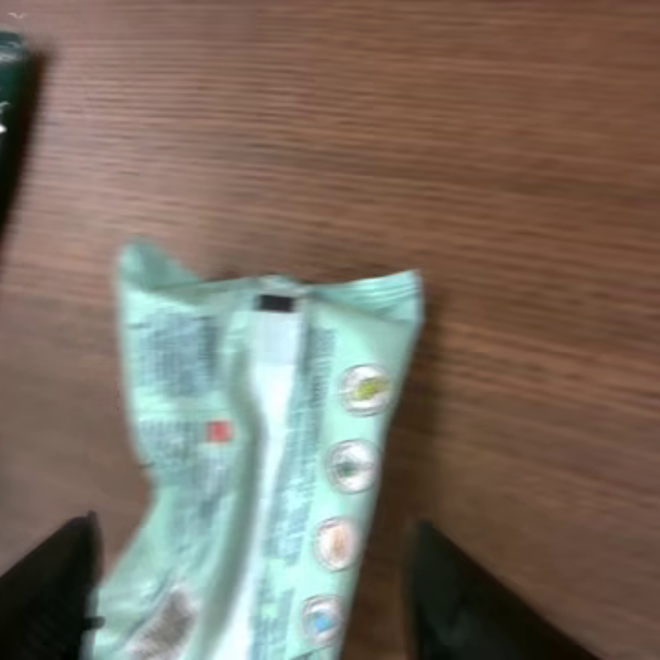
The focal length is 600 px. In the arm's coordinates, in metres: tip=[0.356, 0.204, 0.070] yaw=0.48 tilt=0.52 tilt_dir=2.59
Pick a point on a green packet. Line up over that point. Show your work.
Green packet: pixel (266, 358)
Going straight down, the gripper lands at: (311, 473)
Error right in the image ≈ -0.012 m
Error up in the image ≈ 0.027 m
Image right, in the arm's axes = (cos(yaw), sin(yaw)) = (cos(0.48), sin(0.48)) = (0.887, 0.462)
Image up, in the arm's axes = (-sin(yaw), cos(yaw)) = (-0.462, 0.887)
Move = error right × image right + error up × image up = -0.012 × (0.887, 0.462) + 0.027 × (-0.462, 0.887) = (-0.023, 0.018) m
Target = tip + move = (0.356, 0.204) + (-0.023, 0.018) = (0.333, 0.222) m
Distance to move = √((-0.023)² + 0.018²) = 0.029 m
Already lined up (within 0.02 m)? 0.029 ≥ 0.02, so no
